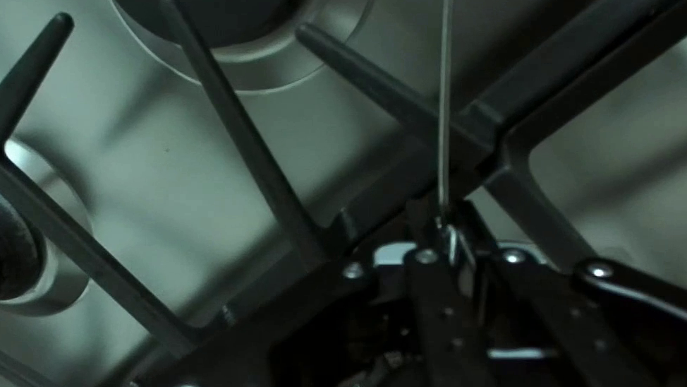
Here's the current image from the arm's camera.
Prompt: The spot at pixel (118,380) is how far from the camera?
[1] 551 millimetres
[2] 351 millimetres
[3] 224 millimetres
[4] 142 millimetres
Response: 2

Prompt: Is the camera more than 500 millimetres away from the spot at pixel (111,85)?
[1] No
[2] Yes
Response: 1

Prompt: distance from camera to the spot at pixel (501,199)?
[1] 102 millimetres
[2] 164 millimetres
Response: 2

